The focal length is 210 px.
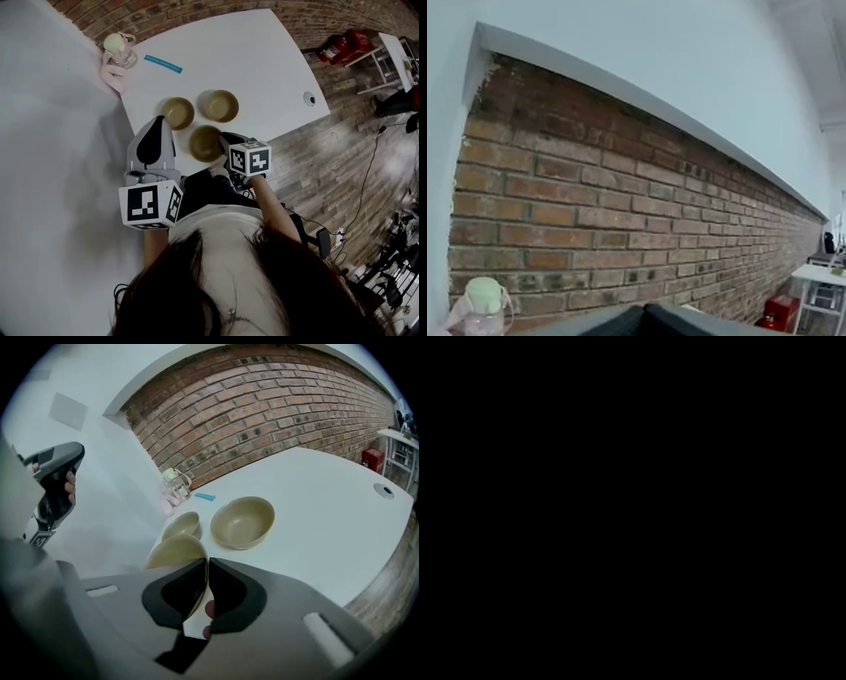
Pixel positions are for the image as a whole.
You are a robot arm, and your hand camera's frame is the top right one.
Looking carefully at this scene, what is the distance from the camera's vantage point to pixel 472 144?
414mm

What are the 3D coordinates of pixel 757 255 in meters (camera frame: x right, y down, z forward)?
(0.822, 0.570, 1.215)

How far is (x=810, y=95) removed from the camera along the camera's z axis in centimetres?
232.2

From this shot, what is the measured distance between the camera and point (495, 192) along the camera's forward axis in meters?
0.433

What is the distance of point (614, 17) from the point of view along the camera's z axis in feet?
1.586

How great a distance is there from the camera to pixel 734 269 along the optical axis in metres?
1.014

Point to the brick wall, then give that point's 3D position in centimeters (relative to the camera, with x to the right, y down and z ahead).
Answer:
(620, 214), at (-4.9, 14.0, 62.1)

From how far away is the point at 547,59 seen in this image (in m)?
0.437

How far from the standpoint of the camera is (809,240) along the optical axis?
2522 mm

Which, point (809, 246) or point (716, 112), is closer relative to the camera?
point (716, 112)

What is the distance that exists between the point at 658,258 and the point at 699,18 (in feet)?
2.952

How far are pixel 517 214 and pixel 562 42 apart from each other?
388mm

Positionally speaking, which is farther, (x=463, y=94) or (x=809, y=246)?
(x=809, y=246)

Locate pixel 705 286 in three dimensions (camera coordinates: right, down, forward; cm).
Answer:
(32.0, 53.7, 83.9)

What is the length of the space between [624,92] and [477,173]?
401 millimetres

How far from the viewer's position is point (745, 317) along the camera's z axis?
1.106 m

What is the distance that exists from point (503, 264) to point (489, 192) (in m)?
0.167

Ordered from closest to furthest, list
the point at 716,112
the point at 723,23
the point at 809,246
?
the point at 716,112, the point at 723,23, the point at 809,246
